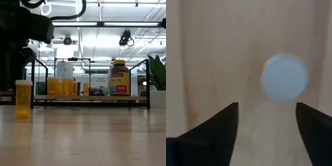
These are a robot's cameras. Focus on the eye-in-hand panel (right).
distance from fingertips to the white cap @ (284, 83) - 2.4 cm
